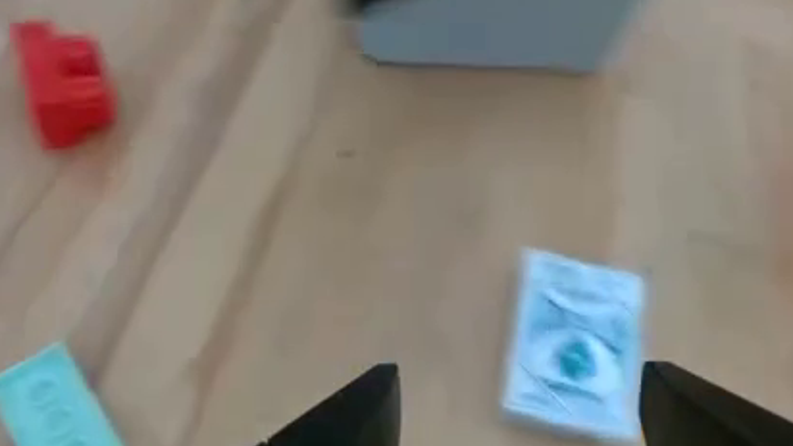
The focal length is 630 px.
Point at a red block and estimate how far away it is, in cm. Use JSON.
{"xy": [68, 91], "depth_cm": 32.0}
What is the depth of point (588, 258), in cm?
35.8
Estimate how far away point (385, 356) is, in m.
0.309
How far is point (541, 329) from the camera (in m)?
0.308
